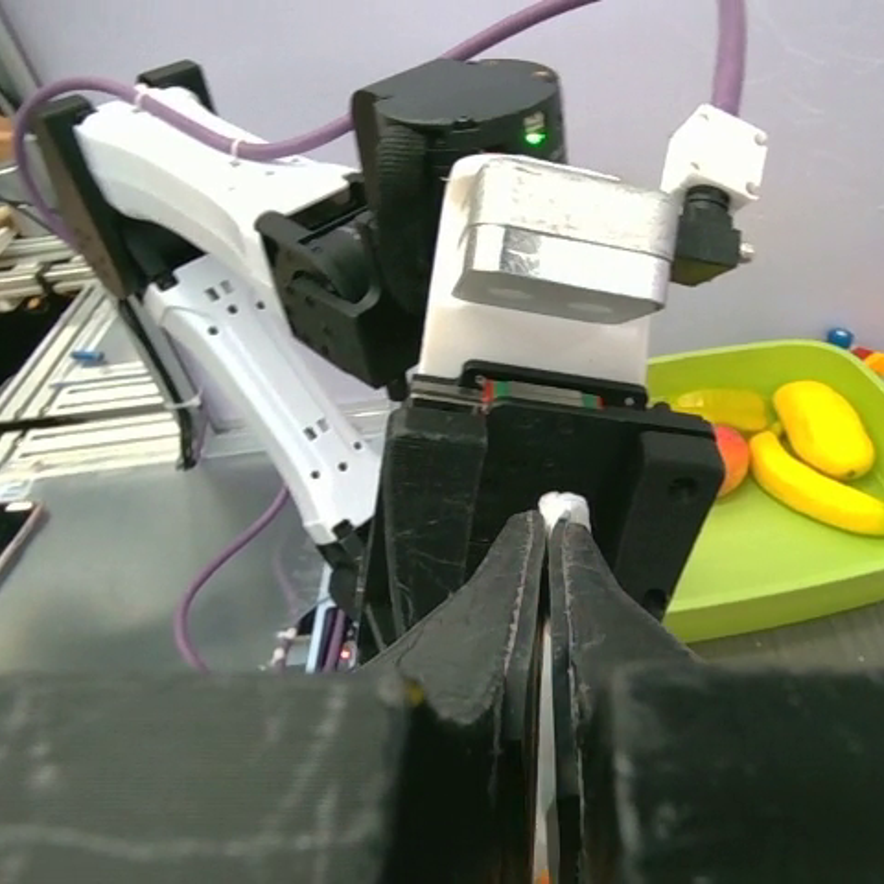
(1) the spot where the yellow fruit seen at (x=829, y=441) is: what camera-relative move (left/right, up/down, forward/back) gets the banana seen at (x=802, y=488) there? (Unit: m) No need to be exact.
Solution: right 0.03; up 0.04; forward 0.02
(2) Would the yellow fruit seen at (x=829, y=441) be narrow enough to fit between fingers spread 0.029 m apart?
Solution: No
